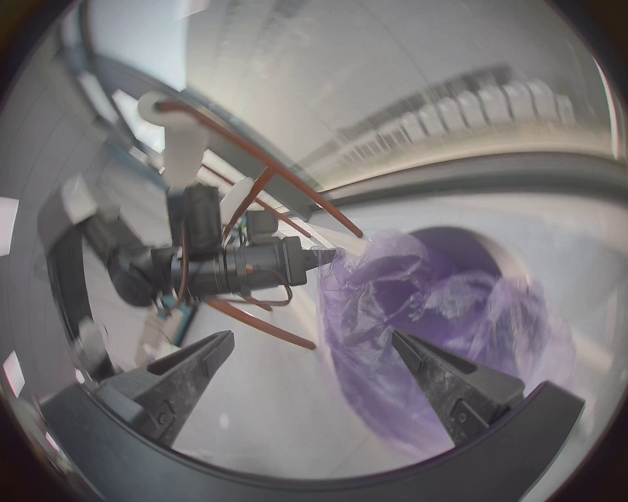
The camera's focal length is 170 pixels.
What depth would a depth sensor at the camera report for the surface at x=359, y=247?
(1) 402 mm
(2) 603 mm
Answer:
(2)
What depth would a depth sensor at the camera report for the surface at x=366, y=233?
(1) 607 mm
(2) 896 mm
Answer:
(1)
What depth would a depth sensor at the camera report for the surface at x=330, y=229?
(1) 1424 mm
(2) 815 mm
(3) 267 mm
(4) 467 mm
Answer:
(2)
